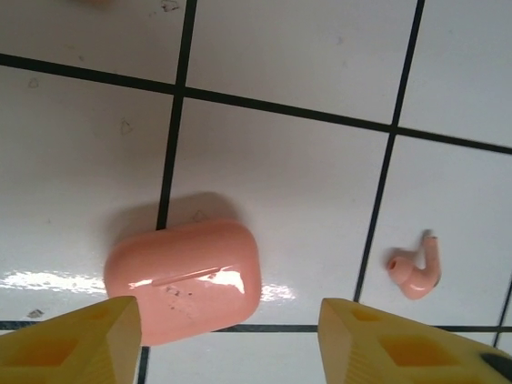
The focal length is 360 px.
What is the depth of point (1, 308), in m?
0.139
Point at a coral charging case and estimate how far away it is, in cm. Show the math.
Pixel: (192, 275)
Edges: (171, 229), (197, 333)
Apparent size = √((197 - 171)² + (333 - 229)²) = 107 px
Physical size ≈ 4.1 cm
Distance = focal length · physical size / apparent size = 360 · 4.1 / 107 = 13.8 cm
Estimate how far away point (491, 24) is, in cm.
16.8
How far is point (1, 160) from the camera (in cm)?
12.9
